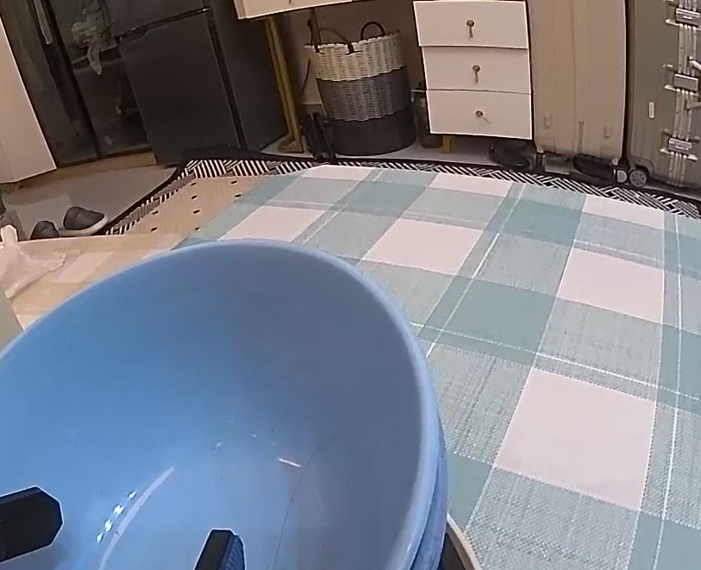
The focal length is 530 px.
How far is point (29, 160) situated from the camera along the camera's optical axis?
300.0cm

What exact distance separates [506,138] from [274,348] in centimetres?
192.6

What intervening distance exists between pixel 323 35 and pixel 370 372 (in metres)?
2.30

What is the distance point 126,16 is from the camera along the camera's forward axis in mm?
2080

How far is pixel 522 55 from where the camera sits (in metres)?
1.66

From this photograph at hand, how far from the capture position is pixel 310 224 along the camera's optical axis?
539 mm

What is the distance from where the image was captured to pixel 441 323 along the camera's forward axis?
0.37 meters

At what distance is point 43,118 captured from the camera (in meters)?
2.82

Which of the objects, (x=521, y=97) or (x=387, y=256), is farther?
(x=521, y=97)

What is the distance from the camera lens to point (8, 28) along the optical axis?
96.65 inches

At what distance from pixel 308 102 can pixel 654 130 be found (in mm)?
1477

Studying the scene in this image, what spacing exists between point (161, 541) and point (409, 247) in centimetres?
34.6

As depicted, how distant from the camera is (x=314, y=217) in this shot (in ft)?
1.81

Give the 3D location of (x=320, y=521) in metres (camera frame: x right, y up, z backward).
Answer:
(-0.009, -0.075, -0.157)

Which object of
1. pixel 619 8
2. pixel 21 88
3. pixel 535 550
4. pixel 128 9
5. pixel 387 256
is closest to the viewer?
pixel 535 550

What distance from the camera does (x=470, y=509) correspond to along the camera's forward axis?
0.24 metres

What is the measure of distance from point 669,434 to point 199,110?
2375 mm

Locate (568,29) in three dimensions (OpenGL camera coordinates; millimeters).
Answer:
(716, 900, -1525)

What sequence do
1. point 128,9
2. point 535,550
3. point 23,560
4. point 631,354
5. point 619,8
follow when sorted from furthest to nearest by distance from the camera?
1. point 128,9
2. point 619,8
3. point 631,354
4. point 535,550
5. point 23,560

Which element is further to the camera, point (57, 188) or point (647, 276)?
point (57, 188)

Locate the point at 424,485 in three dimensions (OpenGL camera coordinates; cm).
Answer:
(1.5, -3.8, -9.7)

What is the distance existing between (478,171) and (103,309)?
1808mm
